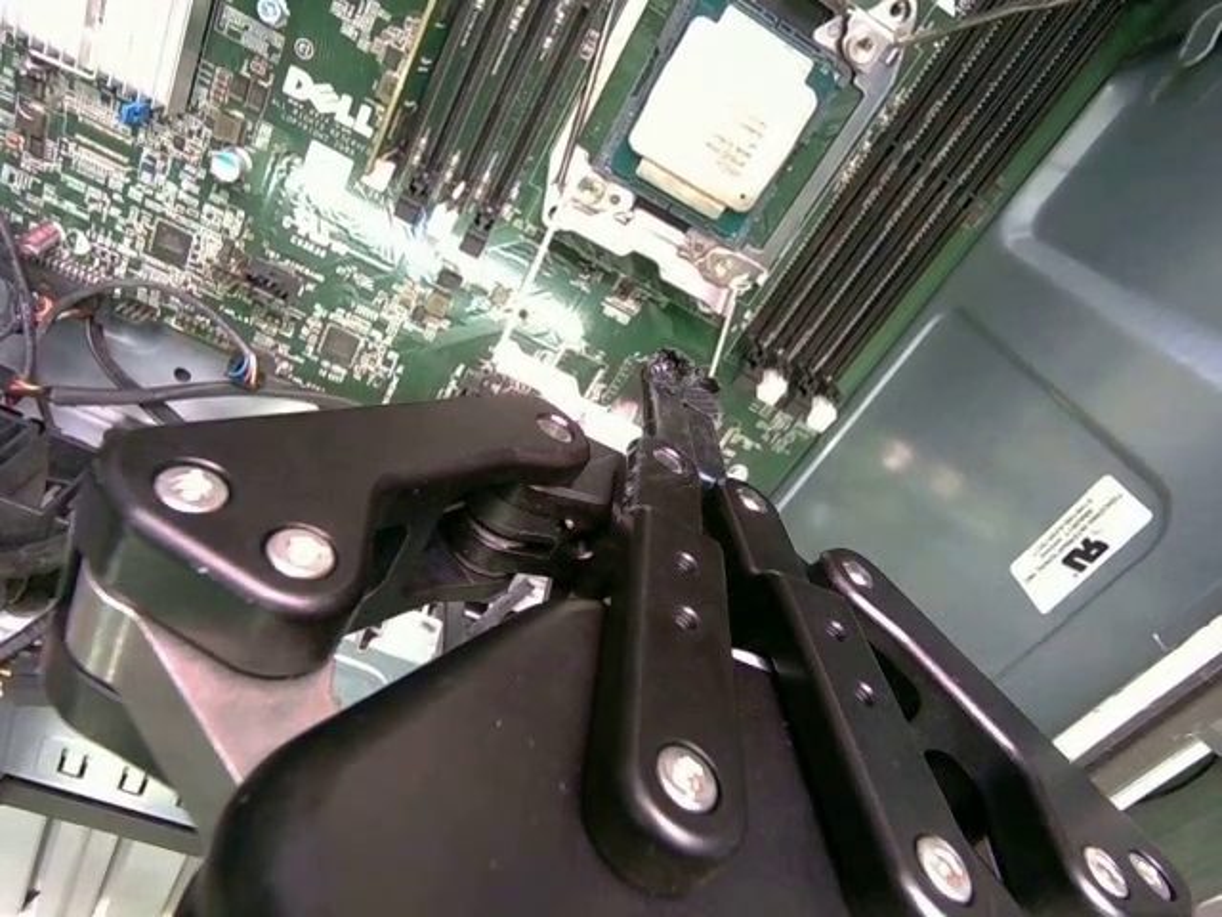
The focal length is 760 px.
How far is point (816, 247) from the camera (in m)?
0.235
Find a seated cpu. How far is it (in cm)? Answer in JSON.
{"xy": [726, 106], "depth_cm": 20.8}
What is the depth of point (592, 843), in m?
0.062
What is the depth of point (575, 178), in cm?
22.0
